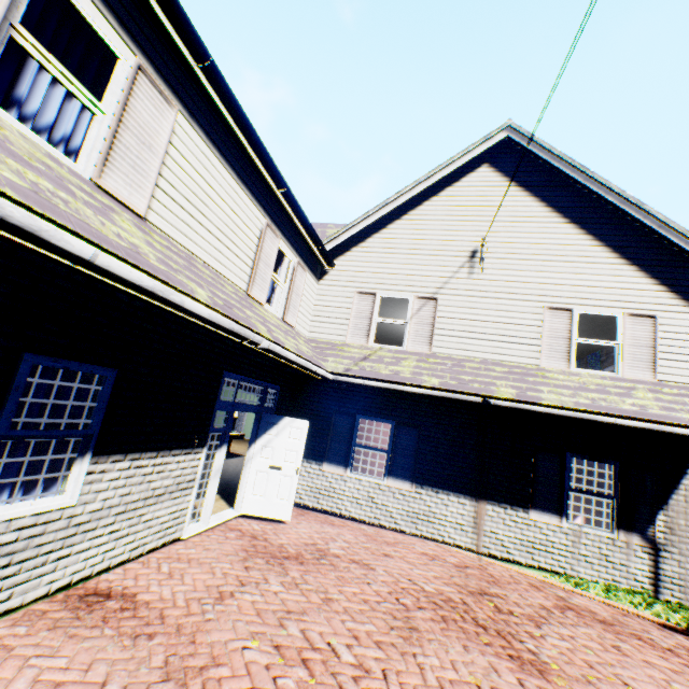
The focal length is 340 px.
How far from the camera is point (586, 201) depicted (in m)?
9.17

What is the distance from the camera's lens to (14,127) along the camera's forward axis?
120 inches

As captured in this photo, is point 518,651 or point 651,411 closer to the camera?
point 518,651

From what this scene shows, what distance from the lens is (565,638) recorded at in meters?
4.75

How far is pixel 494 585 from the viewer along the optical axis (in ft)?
20.5

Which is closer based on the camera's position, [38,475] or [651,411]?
[38,475]

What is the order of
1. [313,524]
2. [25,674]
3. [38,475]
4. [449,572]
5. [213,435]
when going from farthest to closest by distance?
[213,435], [313,524], [449,572], [38,475], [25,674]

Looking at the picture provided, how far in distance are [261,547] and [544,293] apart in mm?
8749

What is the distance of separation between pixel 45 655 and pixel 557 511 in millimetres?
8838

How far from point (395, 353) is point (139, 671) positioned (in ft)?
24.4

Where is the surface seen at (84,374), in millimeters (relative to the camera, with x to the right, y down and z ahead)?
(-3252, 370, 4309)

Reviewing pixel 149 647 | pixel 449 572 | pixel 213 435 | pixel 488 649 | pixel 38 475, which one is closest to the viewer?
pixel 149 647

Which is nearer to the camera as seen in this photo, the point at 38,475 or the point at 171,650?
the point at 171,650

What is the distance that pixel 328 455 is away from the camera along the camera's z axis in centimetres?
925

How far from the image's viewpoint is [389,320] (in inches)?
383

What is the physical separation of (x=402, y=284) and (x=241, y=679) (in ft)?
28.4

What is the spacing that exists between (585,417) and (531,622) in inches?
148

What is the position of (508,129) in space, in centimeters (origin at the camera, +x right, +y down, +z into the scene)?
(465, -608, 975)

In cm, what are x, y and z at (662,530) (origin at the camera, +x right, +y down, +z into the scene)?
(668, 390, 723)

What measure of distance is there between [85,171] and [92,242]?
1.76 m

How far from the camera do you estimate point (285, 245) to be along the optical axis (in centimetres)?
826

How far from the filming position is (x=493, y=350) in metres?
8.88

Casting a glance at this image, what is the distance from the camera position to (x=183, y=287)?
11.9ft
